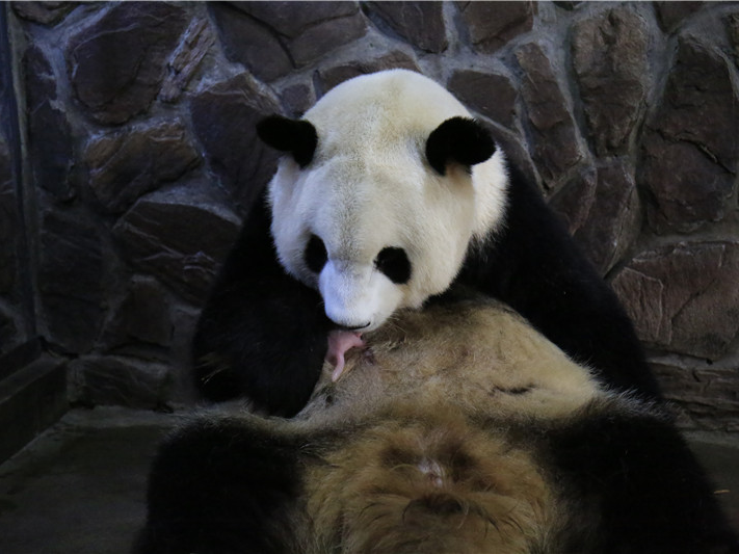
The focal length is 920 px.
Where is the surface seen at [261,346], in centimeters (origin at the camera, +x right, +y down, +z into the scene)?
(-24, 16, 208)

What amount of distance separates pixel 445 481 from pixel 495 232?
2.09 feet

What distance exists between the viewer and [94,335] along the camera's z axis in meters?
3.64

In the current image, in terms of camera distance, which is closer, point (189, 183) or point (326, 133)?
point (326, 133)

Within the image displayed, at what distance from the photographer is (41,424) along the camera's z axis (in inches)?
137

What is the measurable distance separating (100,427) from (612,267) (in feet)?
6.69

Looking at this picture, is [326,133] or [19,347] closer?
[326,133]

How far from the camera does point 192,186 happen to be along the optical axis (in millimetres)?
3434

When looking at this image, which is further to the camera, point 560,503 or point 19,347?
point 19,347

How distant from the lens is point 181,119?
3.39m

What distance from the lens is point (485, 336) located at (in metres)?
2.28

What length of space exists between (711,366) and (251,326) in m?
2.00

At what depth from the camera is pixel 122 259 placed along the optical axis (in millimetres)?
3552

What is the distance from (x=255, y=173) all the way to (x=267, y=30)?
515 millimetres

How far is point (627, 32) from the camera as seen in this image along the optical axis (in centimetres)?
324

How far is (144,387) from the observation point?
11.9 feet

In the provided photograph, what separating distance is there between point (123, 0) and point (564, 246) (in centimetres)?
194

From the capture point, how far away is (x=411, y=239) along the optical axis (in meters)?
2.03

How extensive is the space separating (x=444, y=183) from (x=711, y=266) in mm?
1625

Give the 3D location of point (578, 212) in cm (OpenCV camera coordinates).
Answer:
(75, -23, 332)

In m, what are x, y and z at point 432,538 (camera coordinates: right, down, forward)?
(0.13, 0.54, 1.91)
